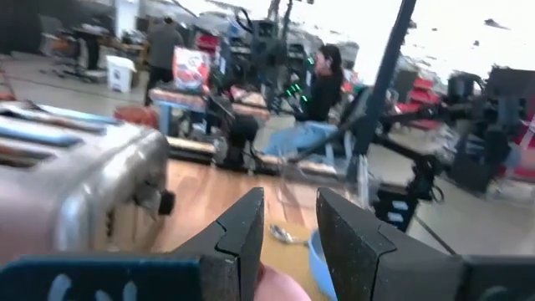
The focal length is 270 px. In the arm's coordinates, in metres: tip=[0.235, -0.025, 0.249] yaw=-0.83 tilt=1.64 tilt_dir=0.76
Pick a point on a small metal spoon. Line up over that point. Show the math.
Small metal spoon: at (282, 237)
Where the gripper would land: below the picture
Gap right in the picture: about 0.063 m
Gap up in the picture: about 0.364 m
Picture right, in the arm's axes = (cos(yaw), sin(yaw)) = (cos(-0.83), sin(-0.83)) = (0.675, -0.738)
Picture up, in the arm's axes = (-sin(yaw), cos(yaw)) = (0.738, 0.675)
Move = gap right * picture right + gap up * picture up = 0.063 * (0.675, -0.738) + 0.364 * (0.738, 0.675) = (0.311, 0.199) m
Target = tip + move = (0.235, -0.025) + (0.311, 0.199) = (0.546, 0.174) m
Length of the move = sqrt(0.311^2 + 0.199^2) = 0.369 m
Lined up already (within 0.02 m)? 0.369 >= 0.02, so no
